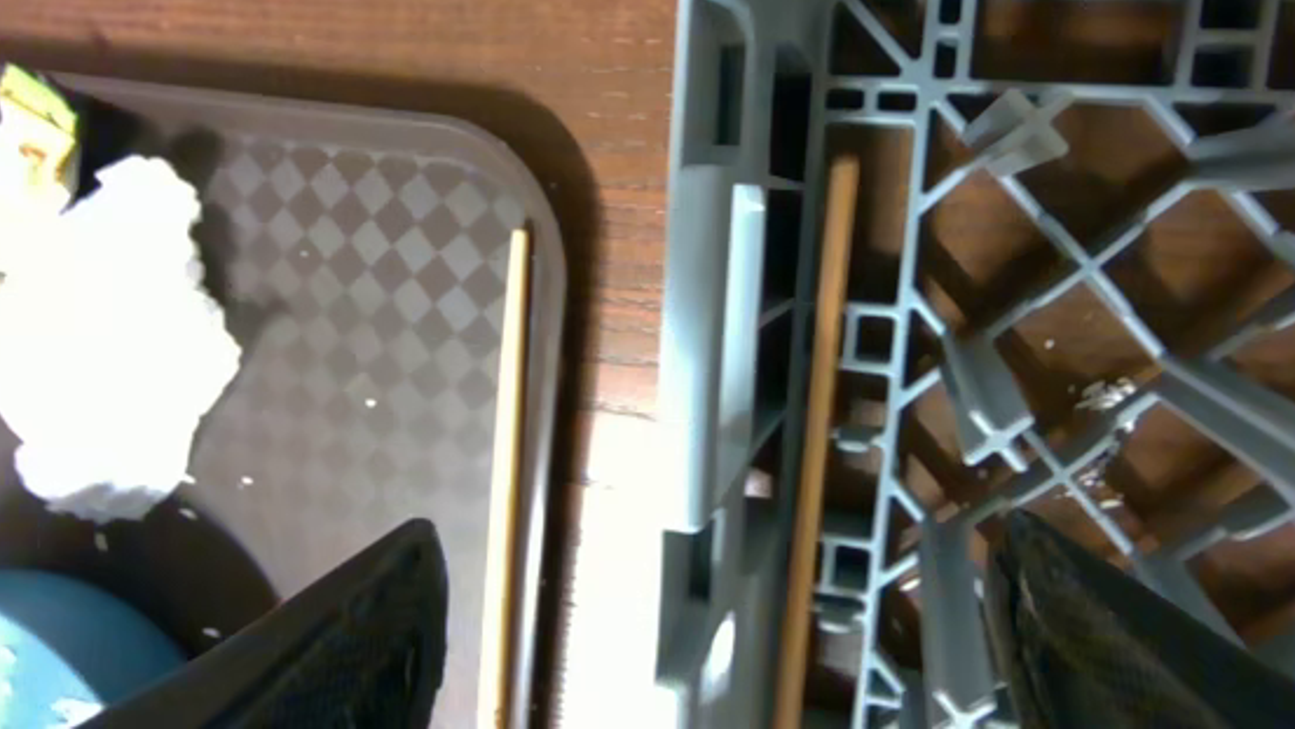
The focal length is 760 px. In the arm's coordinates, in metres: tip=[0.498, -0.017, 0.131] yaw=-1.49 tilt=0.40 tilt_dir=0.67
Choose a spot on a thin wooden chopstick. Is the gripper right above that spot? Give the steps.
Thin wooden chopstick: at (844, 174)
Going straight down, the gripper lands at: (807, 388)
Gap right in the image: about 0.009 m
Gap up in the image: about 0.058 m
Image right, in the arm's axes = (cos(yaw), sin(yaw)) = (cos(-1.49), sin(-1.49)) = (0.081, -0.997)
Image up, in the arm's axes = (-sin(yaw), cos(yaw)) = (0.997, 0.081)
Move = gap right * image right + gap up * image up = 0.009 * (0.081, -0.997) + 0.058 * (0.997, 0.081) = (0.059, -0.004) m
Goal = tip + move = (0.498, -0.017) + (0.059, -0.004) = (0.557, -0.021) m
Length of the move = sqrt(0.059^2 + (-0.004)^2) = 0.059 m
Lined up (within 0.02 m)? 0.059 >= 0.02, so no
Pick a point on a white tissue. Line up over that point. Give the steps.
White tissue: at (99, 350)
Going straight down, the gripper lands at: (807, 388)
Gap right in the image: about -0.250 m
Gap up in the image: about 0.001 m
Image right, in the arm's axes = (cos(yaw), sin(yaw)) = (cos(-1.49), sin(-1.49)) = (0.081, -0.997)
Image up, in the arm's axes = (-sin(yaw), cos(yaw)) = (0.997, 0.081)
Move = gap right * image right + gap up * image up = -0.250 * (0.081, -0.997) + 0.001 * (0.997, 0.081) = (-0.019, 0.249) m
Goal = tip + move = (0.498, -0.017) + (-0.019, 0.249) = (0.479, 0.232) m
Length of the move = sqrt((-0.019)^2 + 0.249^2) = 0.250 m
Lined up before the move (within 0.02 m)? 0.250 >= 0.02, so no
